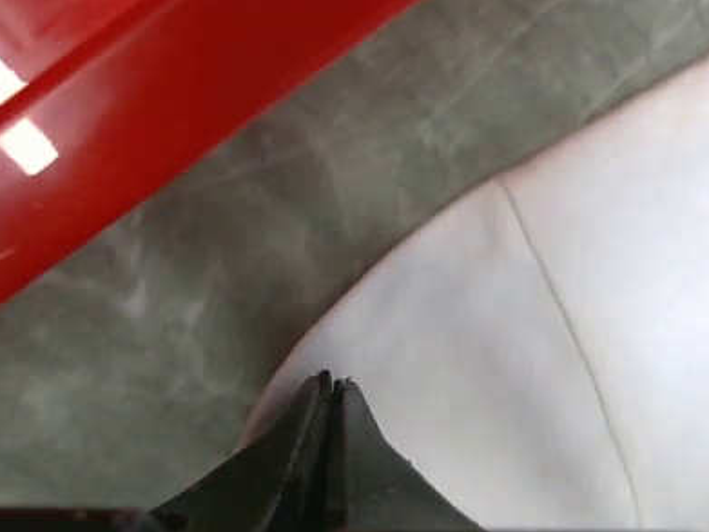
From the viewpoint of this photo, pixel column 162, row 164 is 5.4 inches away.
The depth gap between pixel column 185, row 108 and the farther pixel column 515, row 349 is 1.2 inches.
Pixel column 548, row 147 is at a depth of 6.1 inches.
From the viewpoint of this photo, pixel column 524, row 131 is 6.0 inches away.
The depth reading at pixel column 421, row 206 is 6.0 inches.
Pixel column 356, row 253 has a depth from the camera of 6.0 inches.
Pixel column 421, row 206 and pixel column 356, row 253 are 0.7 inches apart.
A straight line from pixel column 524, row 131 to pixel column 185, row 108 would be 2.8 inches long.
